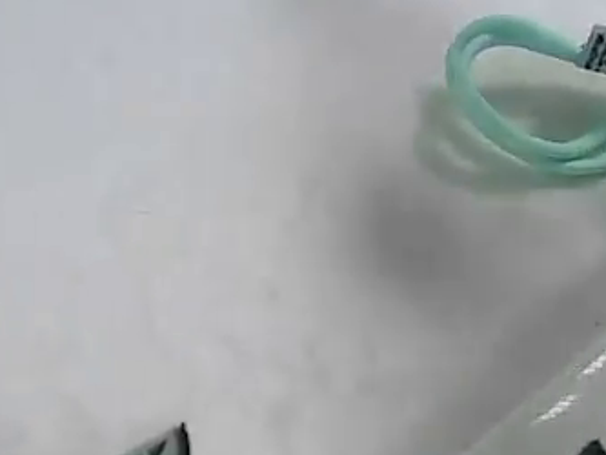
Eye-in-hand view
**Question:** What's the depth of the spot at pixel (x=350, y=71) in this frame? I need it in cm. Number only.
**Answer:** 29.9

**Question:** How far back from the lens is the spot at pixel (x=19, y=270)? I need it in cm. Number only.
**Answer:** 27.1

**Question:** The spot at pixel (x=19, y=270) and the spot at pixel (x=202, y=121): distance? I need it in cm. Number only.
**Answer:** 8.2

**Question:** I want to know how far the spot at pixel (x=368, y=137) is from the spot at pixel (x=350, y=71). I need it in cm. Number only.
**Answer:** 2.8

**Question:** In terms of distance from the camera, does the spot at pixel (x=575, y=348) exceed the spot at pixel (x=457, y=8)? Yes or no?
**Answer:** no

**Question:** Has the spot at pixel (x=64, y=17) got more than 20 centimeters of space between it and the camera? Yes or no?
**Answer:** yes

**Question:** Let me know the depth of the spot at pixel (x=202, y=121). I need it in cm. Number only.
**Answer:** 29.4

**Question:** What's the distance from my viewpoint to the spot at pixel (x=368, y=137)? I need it in cm. Number only.
**Answer:** 28.6

